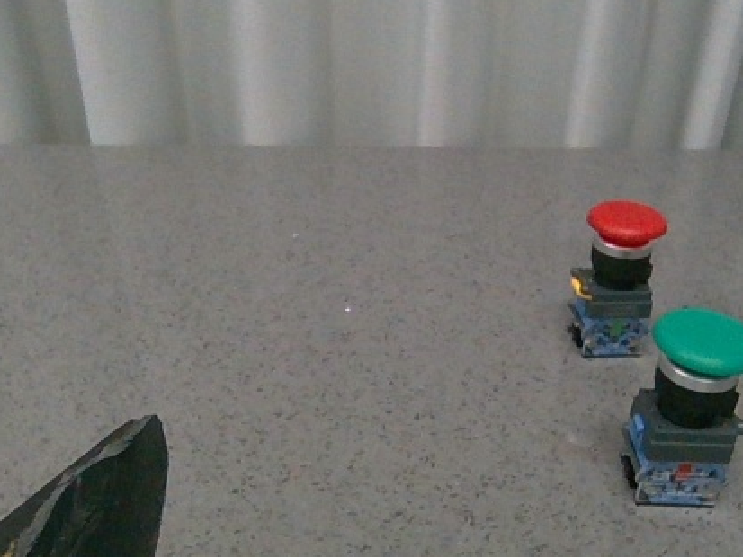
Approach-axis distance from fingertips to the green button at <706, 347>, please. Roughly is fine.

13 centimeters

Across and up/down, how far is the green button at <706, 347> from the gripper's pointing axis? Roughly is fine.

right by 10 centimeters, then down by 8 centimeters

